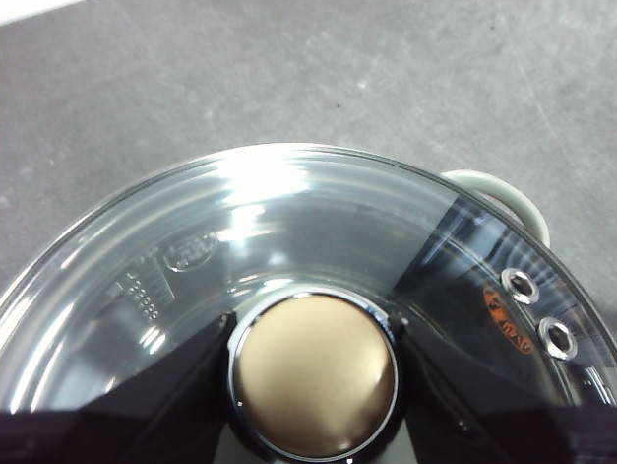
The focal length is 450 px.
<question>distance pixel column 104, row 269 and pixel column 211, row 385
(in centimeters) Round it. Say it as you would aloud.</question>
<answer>nine centimetres</answer>
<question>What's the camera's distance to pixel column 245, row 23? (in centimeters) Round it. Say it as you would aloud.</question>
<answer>forty-nine centimetres</answer>
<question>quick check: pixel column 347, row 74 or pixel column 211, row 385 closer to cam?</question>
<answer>pixel column 211, row 385</answer>
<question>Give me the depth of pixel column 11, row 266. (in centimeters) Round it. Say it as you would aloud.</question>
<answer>thirty-three centimetres</answer>
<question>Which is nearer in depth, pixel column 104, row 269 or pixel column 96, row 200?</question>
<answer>pixel column 104, row 269</answer>
